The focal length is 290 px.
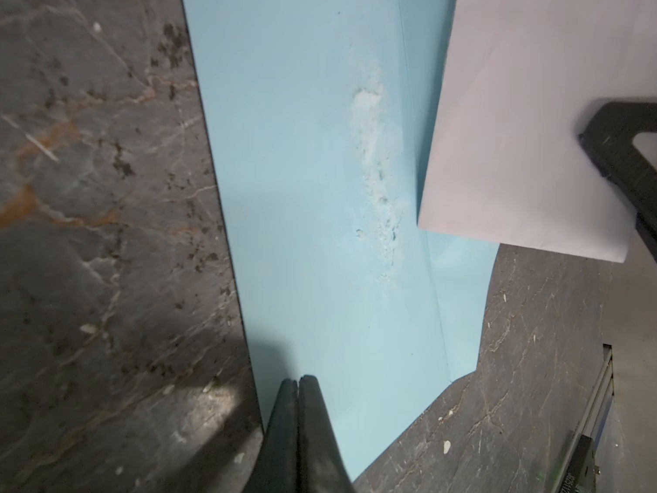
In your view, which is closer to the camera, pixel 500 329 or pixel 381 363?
pixel 381 363

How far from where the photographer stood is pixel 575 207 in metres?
0.14

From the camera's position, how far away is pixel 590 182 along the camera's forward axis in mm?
136

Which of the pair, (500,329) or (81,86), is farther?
(500,329)

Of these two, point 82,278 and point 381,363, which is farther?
point 381,363

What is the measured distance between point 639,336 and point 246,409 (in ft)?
2.22

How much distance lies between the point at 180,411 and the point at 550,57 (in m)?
0.18

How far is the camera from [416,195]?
0.481 ft

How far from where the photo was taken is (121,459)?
0.07 meters

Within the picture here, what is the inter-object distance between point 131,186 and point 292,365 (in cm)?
7.4

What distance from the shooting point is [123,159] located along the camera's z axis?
6.8 centimetres

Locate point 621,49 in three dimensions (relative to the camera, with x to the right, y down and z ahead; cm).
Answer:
(11.3, -7.2, 12.2)

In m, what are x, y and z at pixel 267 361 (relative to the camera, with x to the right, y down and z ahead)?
(-0.021, 0.036, 0.097)

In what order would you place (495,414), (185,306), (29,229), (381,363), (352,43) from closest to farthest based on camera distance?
(29,229), (185,306), (352,43), (381,363), (495,414)

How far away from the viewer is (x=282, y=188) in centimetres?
9.7

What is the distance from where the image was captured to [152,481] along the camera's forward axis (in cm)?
7.5

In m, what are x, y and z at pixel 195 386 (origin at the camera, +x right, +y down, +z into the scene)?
(-0.038, 0.037, 0.082)

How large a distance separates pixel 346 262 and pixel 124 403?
8.1cm

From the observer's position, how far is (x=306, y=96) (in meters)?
0.10

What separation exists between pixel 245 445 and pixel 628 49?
0.19 m

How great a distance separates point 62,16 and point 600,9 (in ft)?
0.59

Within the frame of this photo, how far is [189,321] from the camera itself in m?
0.08

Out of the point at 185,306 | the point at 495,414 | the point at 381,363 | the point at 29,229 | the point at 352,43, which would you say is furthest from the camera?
the point at 495,414
